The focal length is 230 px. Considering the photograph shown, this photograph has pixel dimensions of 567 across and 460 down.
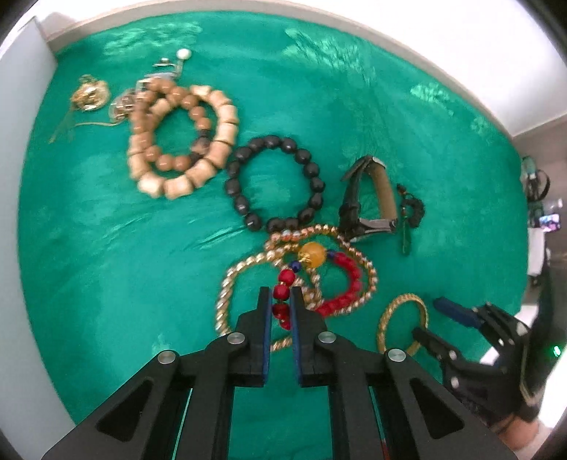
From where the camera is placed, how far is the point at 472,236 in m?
0.24

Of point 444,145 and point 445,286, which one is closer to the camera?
point 445,286

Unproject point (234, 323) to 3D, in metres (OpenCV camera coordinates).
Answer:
(-0.032, 0.061, 0.136)

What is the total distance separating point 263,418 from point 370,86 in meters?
0.34

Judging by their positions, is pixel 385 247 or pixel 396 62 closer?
pixel 385 247

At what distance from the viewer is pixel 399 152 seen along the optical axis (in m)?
0.20

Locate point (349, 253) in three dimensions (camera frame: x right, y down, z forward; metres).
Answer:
(0.051, 0.018, 0.169)

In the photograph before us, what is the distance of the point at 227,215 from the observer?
0.477 ft

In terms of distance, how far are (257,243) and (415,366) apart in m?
0.12

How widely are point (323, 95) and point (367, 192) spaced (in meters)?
0.10

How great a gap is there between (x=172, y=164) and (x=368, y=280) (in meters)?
0.17

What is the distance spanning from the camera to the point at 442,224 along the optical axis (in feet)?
0.70

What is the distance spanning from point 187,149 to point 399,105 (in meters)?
0.24

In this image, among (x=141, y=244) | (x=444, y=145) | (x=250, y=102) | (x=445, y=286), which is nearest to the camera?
(x=141, y=244)

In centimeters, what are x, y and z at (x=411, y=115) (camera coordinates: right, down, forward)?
(16.0, -14.3, 22.3)

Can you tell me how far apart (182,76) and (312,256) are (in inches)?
7.16

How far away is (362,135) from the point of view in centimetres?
19.0

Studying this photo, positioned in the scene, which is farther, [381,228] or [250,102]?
[250,102]

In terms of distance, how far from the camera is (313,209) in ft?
0.52

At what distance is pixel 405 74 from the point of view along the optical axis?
0.705 ft

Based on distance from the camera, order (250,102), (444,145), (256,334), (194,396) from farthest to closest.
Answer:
1. (444,145)
2. (250,102)
3. (256,334)
4. (194,396)

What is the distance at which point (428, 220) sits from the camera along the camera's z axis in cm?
20.4

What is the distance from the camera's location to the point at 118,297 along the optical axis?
116mm
